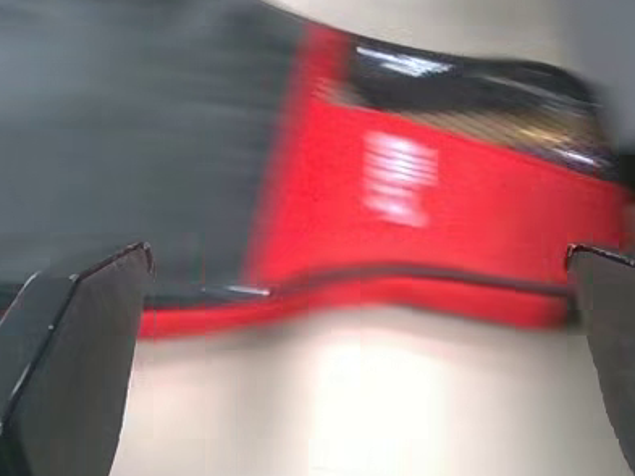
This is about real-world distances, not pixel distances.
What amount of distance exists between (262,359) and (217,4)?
15.8 centimetres

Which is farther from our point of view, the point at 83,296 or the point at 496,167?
the point at 496,167

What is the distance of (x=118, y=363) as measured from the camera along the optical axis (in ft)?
0.28

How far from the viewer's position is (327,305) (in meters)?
0.20

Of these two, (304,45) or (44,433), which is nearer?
(44,433)

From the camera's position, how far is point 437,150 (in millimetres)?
215

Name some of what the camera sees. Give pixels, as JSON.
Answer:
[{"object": "case", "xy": [197, 142]}]

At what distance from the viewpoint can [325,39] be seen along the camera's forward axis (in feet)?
0.82

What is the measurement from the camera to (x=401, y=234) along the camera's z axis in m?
0.20

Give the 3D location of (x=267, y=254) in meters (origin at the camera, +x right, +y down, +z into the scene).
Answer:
(-0.015, 0.005, 0.191)

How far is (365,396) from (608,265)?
10.4cm

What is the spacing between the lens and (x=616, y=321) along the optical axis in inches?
3.54

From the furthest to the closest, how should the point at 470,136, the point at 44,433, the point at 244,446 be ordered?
the point at 470,136 > the point at 244,446 > the point at 44,433

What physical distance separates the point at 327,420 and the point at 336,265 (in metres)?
0.04

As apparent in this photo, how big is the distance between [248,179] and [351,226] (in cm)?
4.0

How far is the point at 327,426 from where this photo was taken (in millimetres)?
178

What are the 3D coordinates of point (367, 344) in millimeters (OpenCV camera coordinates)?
(15, 32, 193)

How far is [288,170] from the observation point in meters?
0.21
